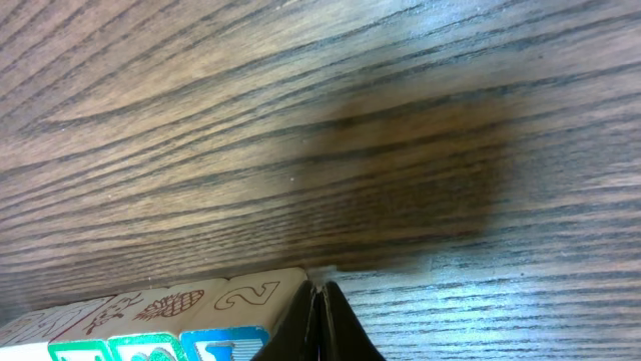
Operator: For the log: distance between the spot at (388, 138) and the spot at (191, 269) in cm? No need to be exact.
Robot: 9
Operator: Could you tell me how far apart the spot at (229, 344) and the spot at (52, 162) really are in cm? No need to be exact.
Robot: 11
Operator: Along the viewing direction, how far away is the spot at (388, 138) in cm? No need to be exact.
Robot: 9
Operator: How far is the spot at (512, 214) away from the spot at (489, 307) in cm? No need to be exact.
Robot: 3
